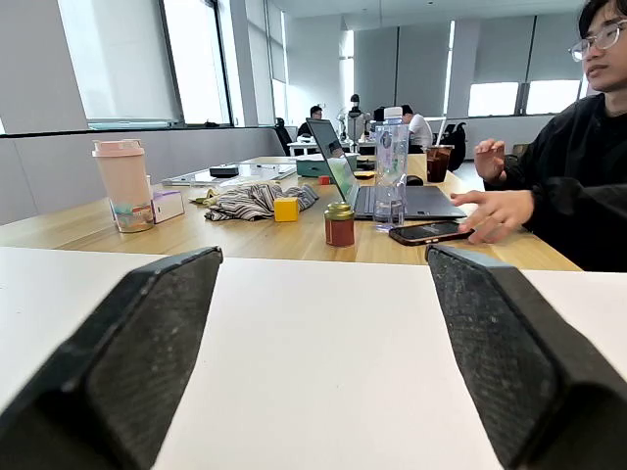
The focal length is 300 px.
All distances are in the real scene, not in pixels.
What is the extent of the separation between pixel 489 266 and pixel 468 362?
2.6cm

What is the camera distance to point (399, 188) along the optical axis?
57.3cm

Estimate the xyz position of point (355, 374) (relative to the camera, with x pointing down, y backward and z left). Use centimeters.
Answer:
(10.2, -23.5, -2.9)

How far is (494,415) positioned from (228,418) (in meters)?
0.187

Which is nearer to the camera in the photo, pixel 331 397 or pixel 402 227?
pixel 331 397

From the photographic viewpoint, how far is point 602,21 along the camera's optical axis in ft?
2.044

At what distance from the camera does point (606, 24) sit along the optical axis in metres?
0.614

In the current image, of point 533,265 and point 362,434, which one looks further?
point 533,265

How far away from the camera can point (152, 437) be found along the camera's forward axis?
2.59 inches

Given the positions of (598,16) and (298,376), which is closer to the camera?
(298,376)

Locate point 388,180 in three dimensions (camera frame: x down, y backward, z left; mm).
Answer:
(-124, -569, -133)

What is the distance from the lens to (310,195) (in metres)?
0.823

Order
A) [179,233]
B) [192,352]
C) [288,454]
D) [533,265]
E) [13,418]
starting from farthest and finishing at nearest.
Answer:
[179,233], [533,265], [288,454], [192,352], [13,418]

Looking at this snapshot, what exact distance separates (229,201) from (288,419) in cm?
61.1

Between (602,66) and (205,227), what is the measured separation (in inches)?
37.29

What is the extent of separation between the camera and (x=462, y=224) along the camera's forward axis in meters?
0.531

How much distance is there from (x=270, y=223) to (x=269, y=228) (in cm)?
3.8

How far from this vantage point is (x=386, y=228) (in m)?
0.592

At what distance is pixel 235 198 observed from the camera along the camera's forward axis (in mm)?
746

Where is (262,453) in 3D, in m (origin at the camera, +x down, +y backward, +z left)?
(0.127, -0.181, 0.035)

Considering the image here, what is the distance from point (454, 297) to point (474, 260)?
1.4cm

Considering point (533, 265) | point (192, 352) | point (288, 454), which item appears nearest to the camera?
point (192, 352)

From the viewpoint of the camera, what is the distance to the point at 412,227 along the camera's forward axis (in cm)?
57.4
